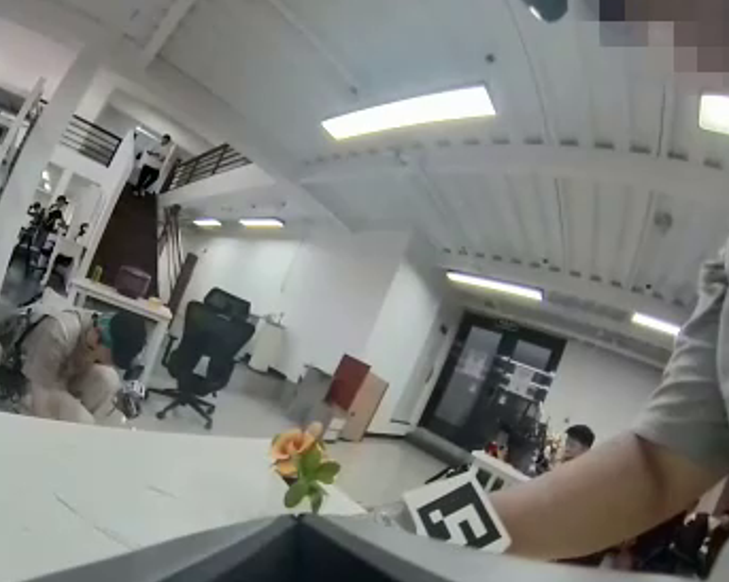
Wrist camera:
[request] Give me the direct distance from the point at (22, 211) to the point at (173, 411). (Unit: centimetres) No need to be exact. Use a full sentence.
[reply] Measured in 3D, the distance from the point at (22, 211) to the point at (173, 411) is 223 cm.
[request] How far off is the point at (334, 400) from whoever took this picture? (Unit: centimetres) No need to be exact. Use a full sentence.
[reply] Looking through the camera, the point at (334, 400) is about 380 cm away.
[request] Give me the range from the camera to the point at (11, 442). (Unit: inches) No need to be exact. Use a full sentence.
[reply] Seen from the camera, the point at (11, 442) lies at a depth of 8 in.
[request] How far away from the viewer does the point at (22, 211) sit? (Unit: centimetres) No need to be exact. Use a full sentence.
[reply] The distance from the camera to the point at (22, 211) is 177 cm.
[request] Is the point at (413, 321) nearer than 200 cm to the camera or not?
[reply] No
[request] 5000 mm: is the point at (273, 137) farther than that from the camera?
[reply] No
